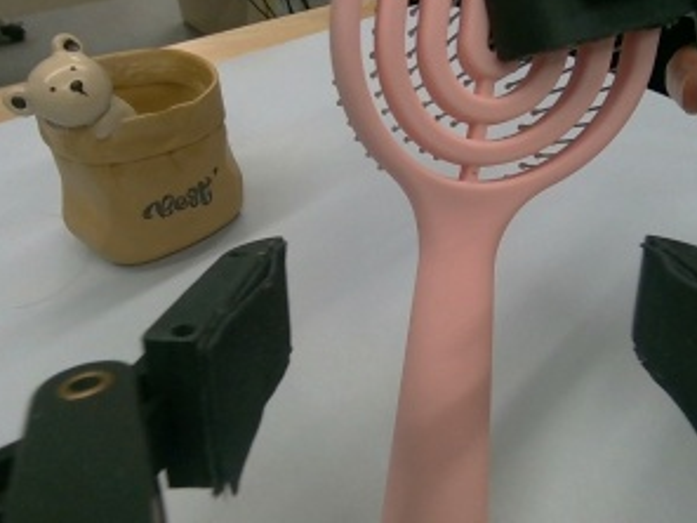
Taking depth into account, the pouch at pixel (149, 159) and the handle at pixel (450, 265) are 15.9 cm apart.
Between the pouch and the handle, the one that lies farther from the camera is the pouch.
A grasp on the pouch requires a jaw opening of about 7.7 cm.
